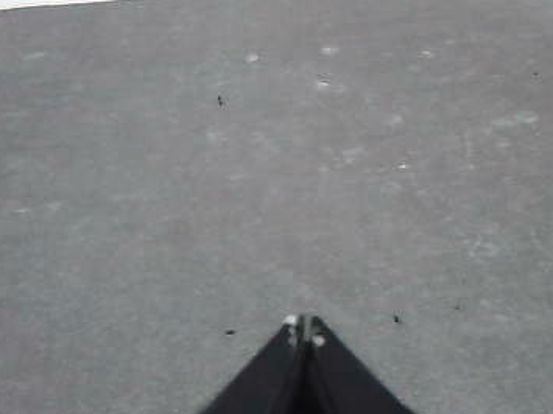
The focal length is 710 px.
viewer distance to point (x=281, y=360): 11 cm
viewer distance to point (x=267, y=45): 61 cm
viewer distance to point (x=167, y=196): 41 cm
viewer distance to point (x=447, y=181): 40 cm
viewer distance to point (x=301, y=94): 52 cm
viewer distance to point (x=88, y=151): 47 cm
